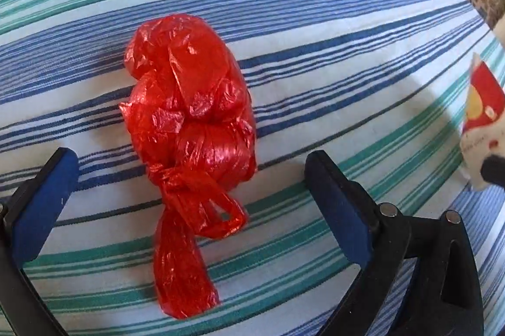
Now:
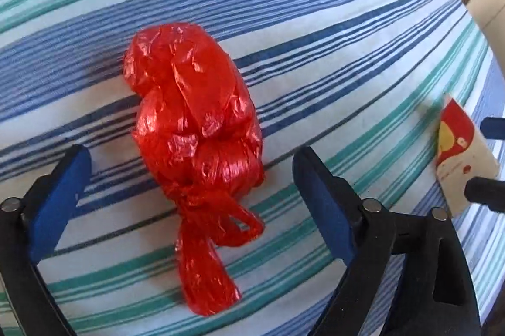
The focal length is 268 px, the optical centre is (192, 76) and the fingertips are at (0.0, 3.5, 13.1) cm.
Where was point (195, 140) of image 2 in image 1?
[181, 117]
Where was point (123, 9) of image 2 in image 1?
[137, 11]
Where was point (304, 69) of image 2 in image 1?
[312, 74]
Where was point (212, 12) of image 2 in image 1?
[222, 17]
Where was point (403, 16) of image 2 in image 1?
[421, 30]
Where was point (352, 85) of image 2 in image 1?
[363, 92]
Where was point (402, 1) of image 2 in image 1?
[421, 17]
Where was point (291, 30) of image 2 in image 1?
[301, 37]
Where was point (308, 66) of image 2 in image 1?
[316, 72]
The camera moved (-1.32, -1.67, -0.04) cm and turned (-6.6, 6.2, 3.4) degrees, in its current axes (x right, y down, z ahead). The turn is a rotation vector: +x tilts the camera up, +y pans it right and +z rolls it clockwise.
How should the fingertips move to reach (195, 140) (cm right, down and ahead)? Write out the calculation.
Same point in image 1: (181, 117)
Lens distortion: small
With the camera's turn undone = (181, 117) rotated by (6.6, -6.2, -3.4) degrees = (154, 87)
Parallax in y = 87 - 140 = -53 px
Pixels from centre = 87 - 76 = 11 px
Depth = (focal length * move down - pixels from centre * move ahead) / parallax = (268 * (-1.67) - 11 * (-0.04)) / (-53) = (-447.56 - (-0.44)) / (-53) = -447.12 / (-53) = 8.4 cm
Right of the camera = (x - centre x) * depth / focal length = (195 - 192) * 8.4 / 268 = 0.1 cm
Down from the camera = (y - centre y) * depth / focal length = (140 - 76) * 8.4 / 268 = 2.0 cm
From the fingertips = (right, down, depth) - fingertips = (0.1, 2.0, 8.4) - (0.0, 3.5, 13.1) = (0.1, -1.5, -4.7) cm
Would the fingertips close on that exact spot? no
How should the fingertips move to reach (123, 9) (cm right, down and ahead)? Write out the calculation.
Same point in image 1: (137, 11)
Lens distortion: small
With the camera's turn undone = (137, 11) rotated by (6.6, -6.2, -3.4) degrees = (98, -21)
Parallax in y = -21 - 9 = -30 px
Pixels from centre = -21 - 76 = -97 px
Depth = (focal length * move down - pixels from centre * move ahead) / parallax = (268 * (-1.67) - (-97) * (-0.04)) / (-30) = (-447.56 - 3.88) / (-30) = -451.44 / (-30) = 15.0 cm
Right of the camera ≈ -4.1 cm
Down from the camera ≈ -3.9 cm
From the fingertips = (right, down, depth) - fingertips = (-4.1, -3.9, 15.0) - (0.0, 3.5, 13.1) = (-4.1, -7.4, 1.9) cm
Would the fingertips close on that exact spot? no
